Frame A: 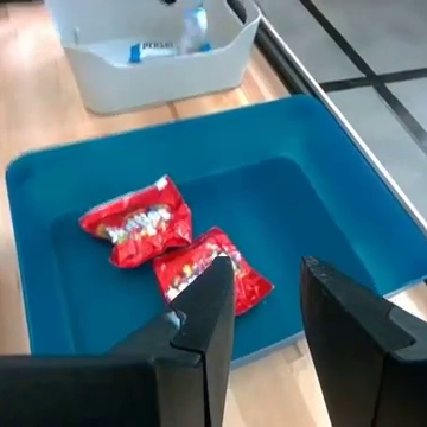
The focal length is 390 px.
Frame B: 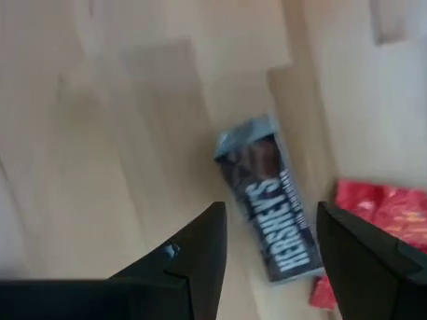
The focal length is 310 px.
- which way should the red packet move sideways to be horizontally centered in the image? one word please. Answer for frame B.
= left
